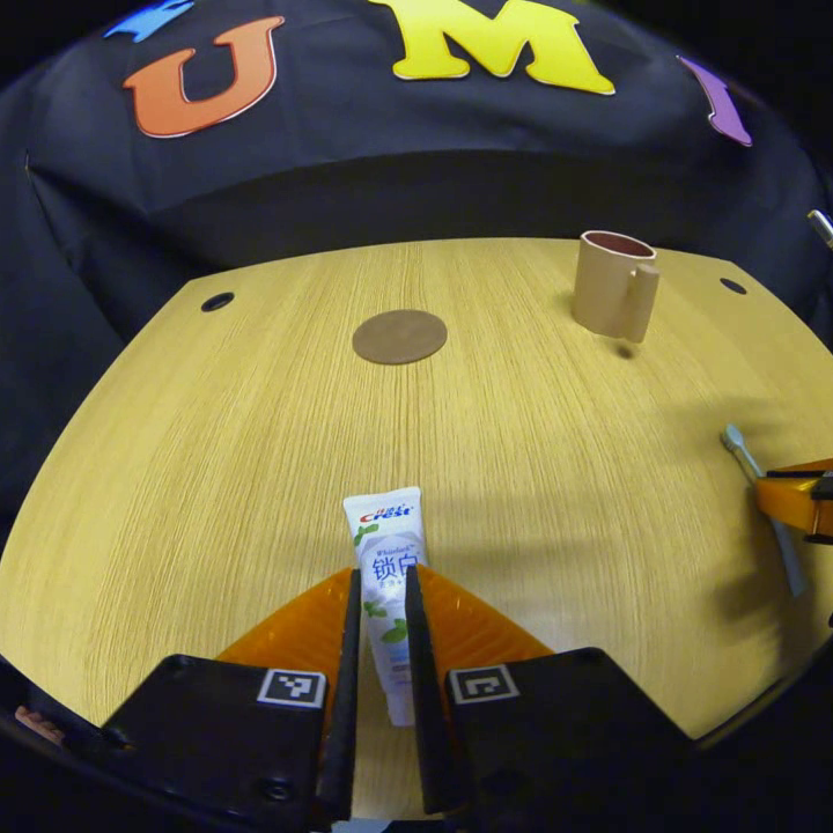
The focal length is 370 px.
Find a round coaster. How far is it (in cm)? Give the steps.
Position in the image: (399, 337)
Endpoints: (352, 337), (447, 337)
Apparent span = 447 - 352 = 95 px
True span ≈ 9.5 cm
Depth = focal length · true span / apparent span = 370 · 9.5 / 95 = 37.0 cm
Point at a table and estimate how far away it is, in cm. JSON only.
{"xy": [201, 463], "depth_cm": 28.2}
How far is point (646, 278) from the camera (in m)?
0.23
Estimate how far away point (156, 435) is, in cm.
31.2
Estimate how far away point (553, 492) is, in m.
0.22
